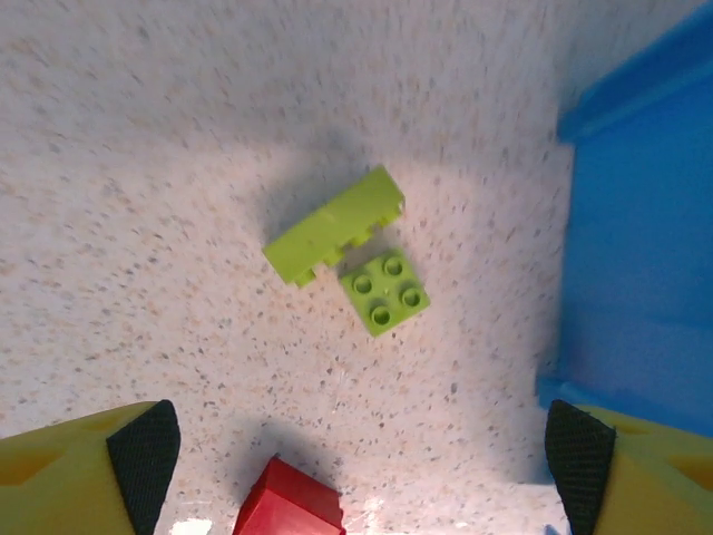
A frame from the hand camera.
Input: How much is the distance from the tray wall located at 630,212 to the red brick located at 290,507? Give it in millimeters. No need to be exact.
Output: approx 188 mm
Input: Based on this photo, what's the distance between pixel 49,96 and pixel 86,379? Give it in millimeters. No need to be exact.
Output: The distance is about 136 mm.
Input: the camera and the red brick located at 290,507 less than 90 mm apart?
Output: No.
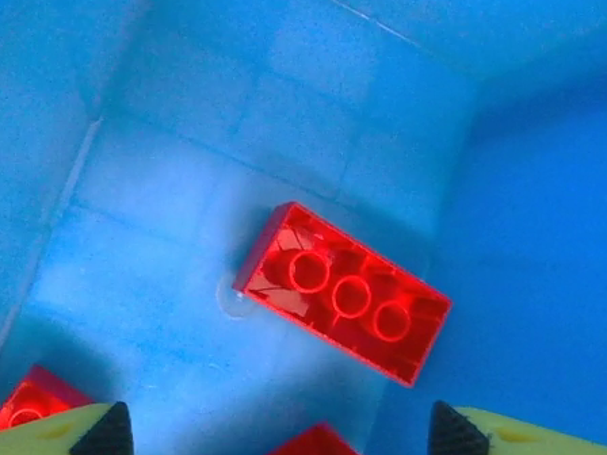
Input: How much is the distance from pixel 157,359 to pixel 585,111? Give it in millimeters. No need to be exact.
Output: approx 149 mm
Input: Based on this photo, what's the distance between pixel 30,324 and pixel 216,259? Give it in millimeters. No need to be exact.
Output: The distance is about 61 mm.
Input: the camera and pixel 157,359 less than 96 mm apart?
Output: No.
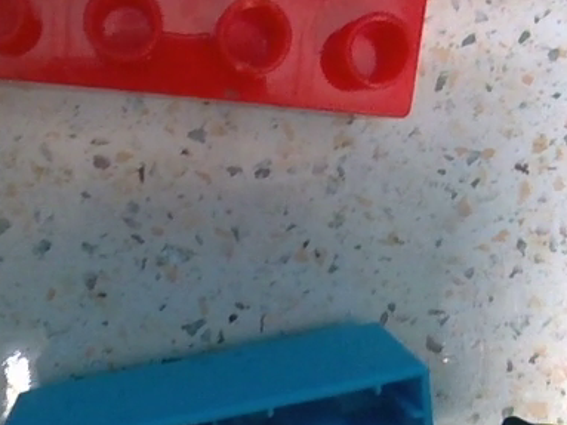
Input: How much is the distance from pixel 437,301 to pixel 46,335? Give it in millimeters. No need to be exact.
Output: approx 71 mm
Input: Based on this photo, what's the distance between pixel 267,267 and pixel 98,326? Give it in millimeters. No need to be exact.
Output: The distance is about 31 mm.
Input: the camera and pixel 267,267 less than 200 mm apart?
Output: Yes.
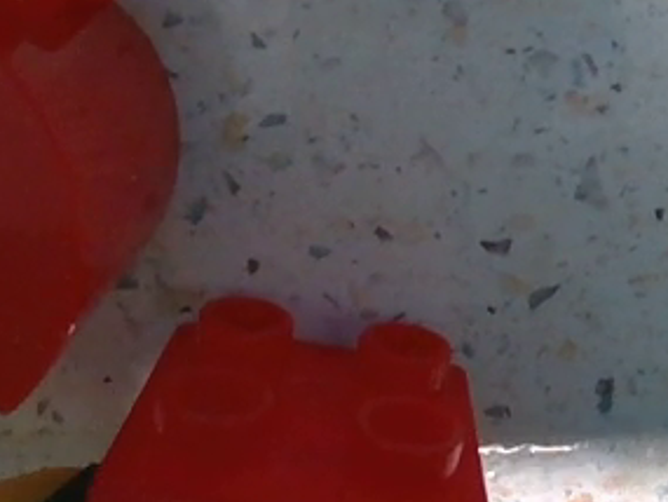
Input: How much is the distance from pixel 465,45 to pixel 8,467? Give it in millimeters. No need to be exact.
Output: approx 69 mm
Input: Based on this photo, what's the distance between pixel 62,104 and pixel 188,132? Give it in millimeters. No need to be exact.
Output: The distance is about 28 mm.
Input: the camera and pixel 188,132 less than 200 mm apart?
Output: Yes.
